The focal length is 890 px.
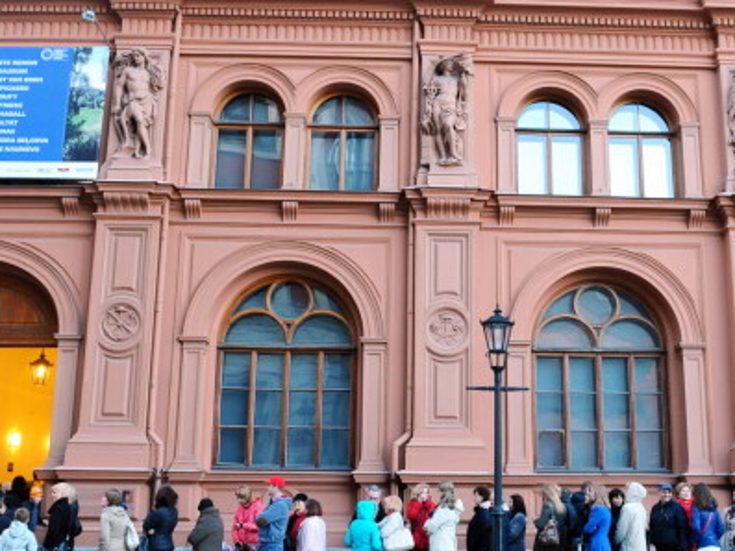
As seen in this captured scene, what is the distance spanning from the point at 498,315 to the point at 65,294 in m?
8.00

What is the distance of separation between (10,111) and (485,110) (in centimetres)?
863

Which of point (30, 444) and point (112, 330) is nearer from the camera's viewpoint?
point (112, 330)

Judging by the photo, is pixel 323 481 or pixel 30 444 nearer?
pixel 323 481

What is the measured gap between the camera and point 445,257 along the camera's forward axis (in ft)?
50.7

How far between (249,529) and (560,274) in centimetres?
713

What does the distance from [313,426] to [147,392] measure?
9.40ft

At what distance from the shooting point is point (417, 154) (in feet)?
52.9

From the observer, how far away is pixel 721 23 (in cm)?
1648

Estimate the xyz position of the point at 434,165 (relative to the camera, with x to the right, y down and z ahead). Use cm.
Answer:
(119, -195, 1577)

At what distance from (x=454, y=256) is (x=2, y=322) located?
8185 millimetres

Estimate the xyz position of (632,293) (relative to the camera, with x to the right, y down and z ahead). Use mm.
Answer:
(4873, 322, 16042)

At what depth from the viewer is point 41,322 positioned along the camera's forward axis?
16.2 meters

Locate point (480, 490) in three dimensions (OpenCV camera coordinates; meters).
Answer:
(1.63, 3.10, 12.56)

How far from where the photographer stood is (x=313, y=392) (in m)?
15.7

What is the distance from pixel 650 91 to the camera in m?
16.6

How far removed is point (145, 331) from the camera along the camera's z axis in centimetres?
1525

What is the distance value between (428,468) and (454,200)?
183 inches

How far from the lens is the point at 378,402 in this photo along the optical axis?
15.1m

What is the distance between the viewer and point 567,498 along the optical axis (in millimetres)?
13348
